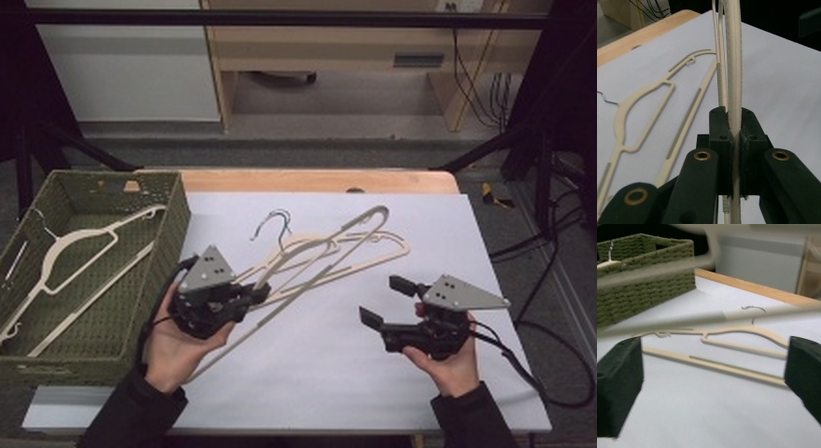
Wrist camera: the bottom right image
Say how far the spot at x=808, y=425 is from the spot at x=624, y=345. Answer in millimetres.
227 mm
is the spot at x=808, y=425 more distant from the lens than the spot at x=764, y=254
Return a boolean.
false
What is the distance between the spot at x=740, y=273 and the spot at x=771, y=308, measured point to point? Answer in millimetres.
1367 mm
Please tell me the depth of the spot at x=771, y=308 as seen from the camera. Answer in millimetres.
442 mm
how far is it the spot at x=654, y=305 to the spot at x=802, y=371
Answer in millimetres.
435 mm
